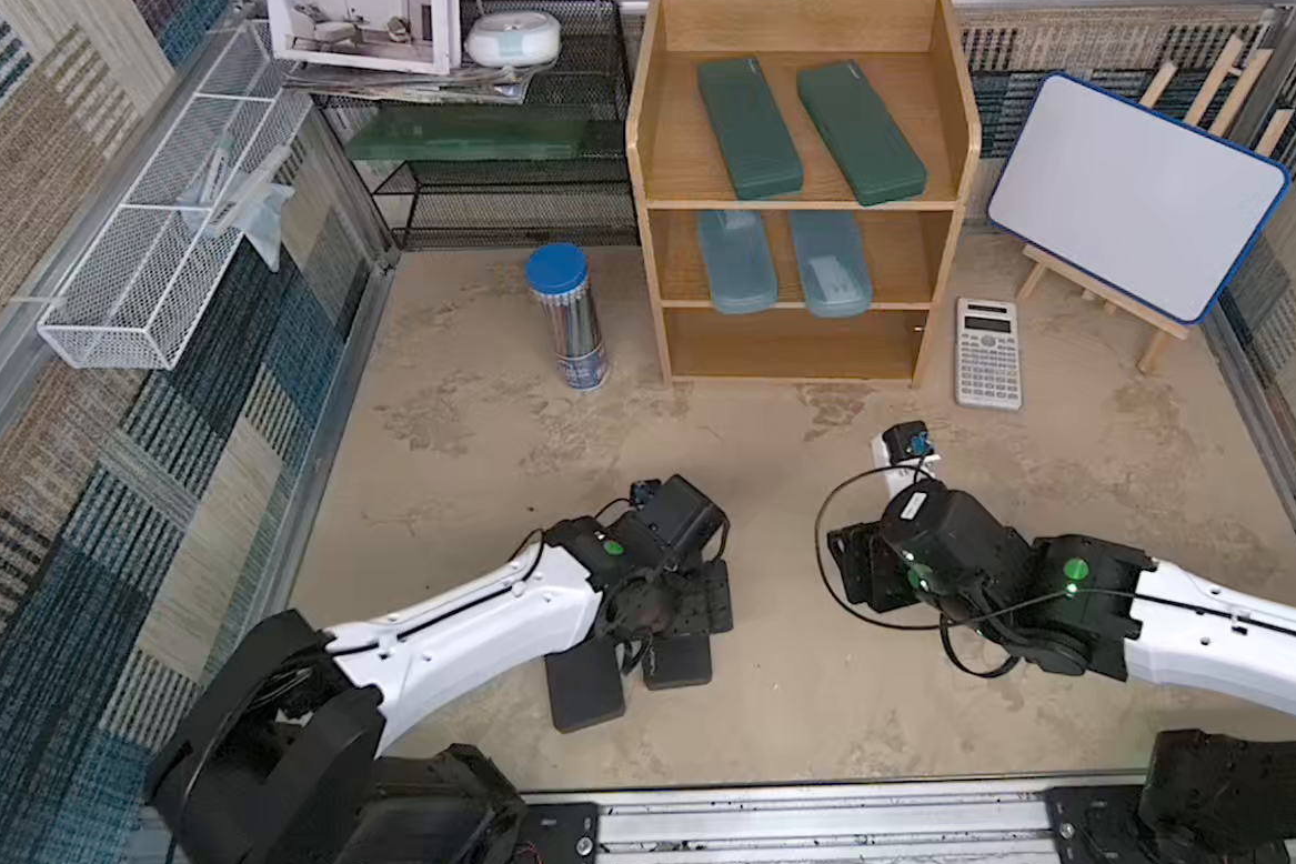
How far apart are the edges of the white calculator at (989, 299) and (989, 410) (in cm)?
15.6
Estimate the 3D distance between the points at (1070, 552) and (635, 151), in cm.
49.1
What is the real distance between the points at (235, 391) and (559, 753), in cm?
52.2
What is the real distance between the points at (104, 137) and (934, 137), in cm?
77.7
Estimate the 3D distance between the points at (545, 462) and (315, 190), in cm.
48.4
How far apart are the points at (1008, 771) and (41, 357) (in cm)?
89.1
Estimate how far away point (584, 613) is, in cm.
58.0
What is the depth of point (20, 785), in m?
0.652
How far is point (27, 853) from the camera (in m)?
0.656
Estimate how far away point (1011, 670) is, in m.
0.626
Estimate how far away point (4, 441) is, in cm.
64.4
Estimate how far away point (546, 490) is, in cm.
97.1
